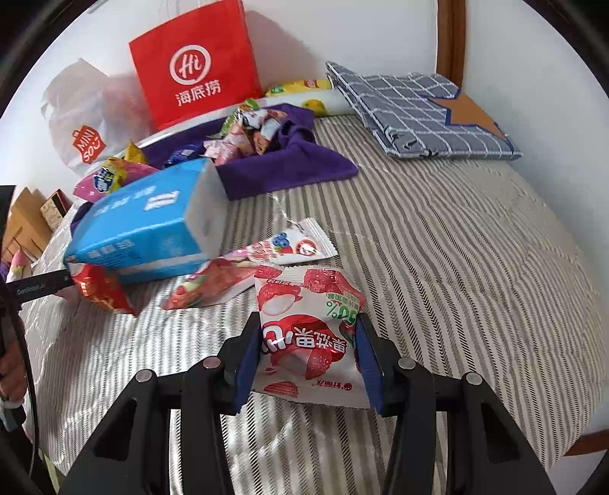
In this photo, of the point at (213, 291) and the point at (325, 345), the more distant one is the point at (213, 291).
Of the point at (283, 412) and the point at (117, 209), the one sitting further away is the point at (117, 209).
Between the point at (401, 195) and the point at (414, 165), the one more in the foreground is the point at (401, 195).
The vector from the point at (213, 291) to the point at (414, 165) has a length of 9.3 in.
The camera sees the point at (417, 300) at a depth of 5.3 in.
